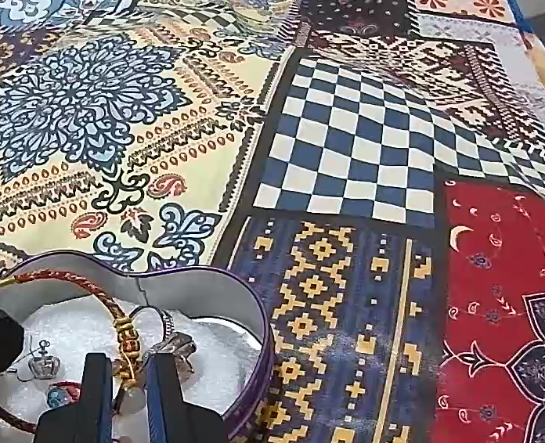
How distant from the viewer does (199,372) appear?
14.0 cm

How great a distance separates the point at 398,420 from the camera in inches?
5.84

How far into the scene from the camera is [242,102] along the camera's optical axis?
0.826 feet

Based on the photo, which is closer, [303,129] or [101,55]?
[303,129]

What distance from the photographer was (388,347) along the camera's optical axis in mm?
169

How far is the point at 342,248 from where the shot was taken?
0.657 feet

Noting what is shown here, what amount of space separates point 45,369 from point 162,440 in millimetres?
79

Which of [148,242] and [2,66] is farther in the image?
[2,66]

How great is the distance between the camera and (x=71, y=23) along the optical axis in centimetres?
44.2

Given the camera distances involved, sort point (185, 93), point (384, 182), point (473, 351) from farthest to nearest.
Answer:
point (185, 93)
point (384, 182)
point (473, 351)

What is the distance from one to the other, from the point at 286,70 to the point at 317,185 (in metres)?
0.089

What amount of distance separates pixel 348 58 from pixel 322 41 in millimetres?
49

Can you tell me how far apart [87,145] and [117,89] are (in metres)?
0.044

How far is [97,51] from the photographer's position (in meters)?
0.287

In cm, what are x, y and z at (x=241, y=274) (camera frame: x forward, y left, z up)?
(19.3, 1.2, -2.1)

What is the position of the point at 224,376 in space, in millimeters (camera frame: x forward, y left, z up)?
(138, 13, -45)

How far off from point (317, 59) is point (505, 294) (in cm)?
19.2

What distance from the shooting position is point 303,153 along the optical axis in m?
0.239

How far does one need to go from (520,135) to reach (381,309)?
234 millimetres

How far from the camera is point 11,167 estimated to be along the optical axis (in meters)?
0.225

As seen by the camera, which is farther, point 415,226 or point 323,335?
point 415,226

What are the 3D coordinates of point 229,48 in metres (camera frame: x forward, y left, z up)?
(0.296, 0.023, 0.110)

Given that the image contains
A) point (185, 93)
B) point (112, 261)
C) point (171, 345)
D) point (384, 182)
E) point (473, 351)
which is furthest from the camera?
point (185, 93)
